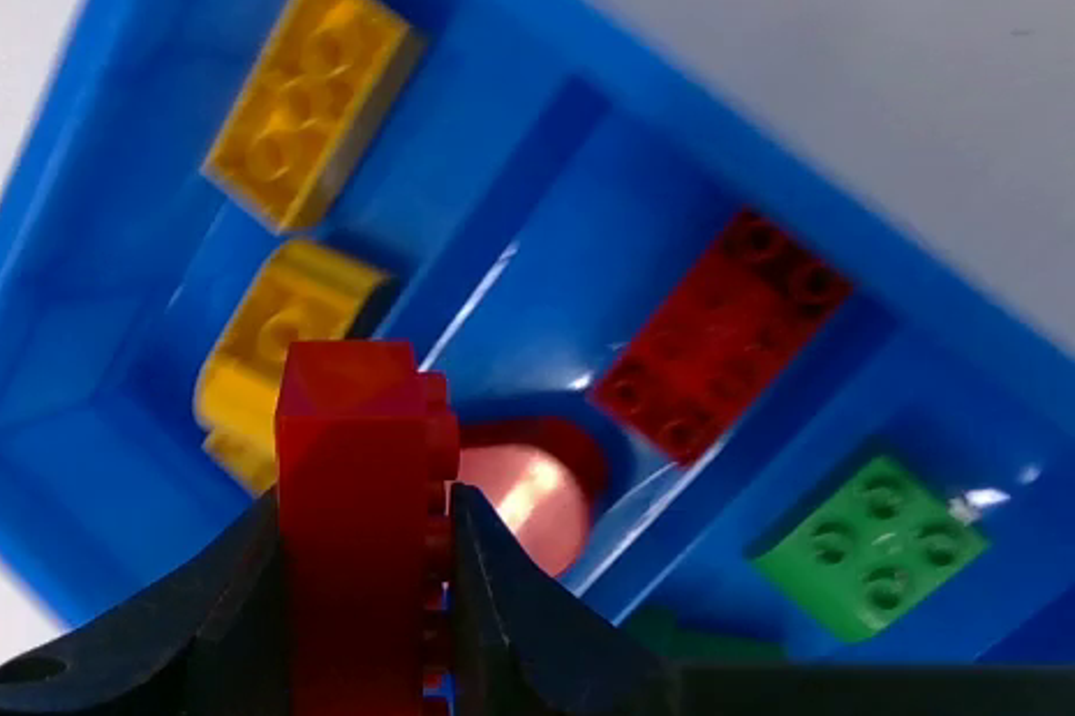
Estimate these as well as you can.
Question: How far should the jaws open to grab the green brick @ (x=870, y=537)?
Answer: approximately 4.4 cm

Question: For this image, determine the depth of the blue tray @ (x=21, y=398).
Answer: approximately 26.5 cm

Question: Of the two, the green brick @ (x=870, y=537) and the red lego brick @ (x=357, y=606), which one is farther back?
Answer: the green brick

